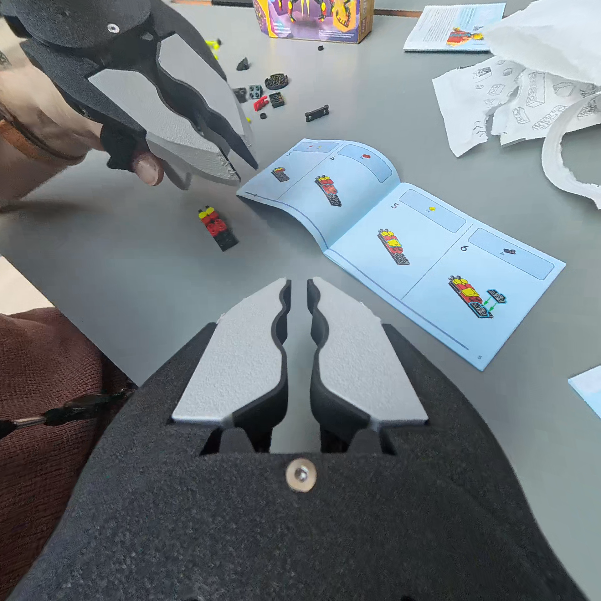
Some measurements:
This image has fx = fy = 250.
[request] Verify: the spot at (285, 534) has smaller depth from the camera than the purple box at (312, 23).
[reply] yep
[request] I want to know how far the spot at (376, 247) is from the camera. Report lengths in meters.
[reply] 0.203 meters
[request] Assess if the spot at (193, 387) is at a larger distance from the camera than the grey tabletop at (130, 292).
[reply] nope
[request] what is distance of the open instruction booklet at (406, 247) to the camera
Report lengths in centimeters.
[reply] 20.0 centimeters
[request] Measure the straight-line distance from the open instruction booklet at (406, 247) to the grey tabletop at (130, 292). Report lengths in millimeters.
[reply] 239 millimeters
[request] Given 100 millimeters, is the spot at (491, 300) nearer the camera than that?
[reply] nope
